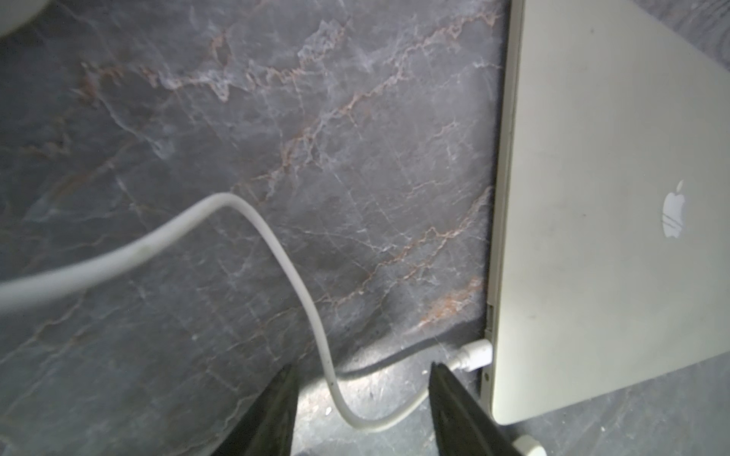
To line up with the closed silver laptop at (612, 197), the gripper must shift right.
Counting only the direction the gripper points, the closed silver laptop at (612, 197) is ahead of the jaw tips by 76 mm.
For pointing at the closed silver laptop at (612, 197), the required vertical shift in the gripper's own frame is up.
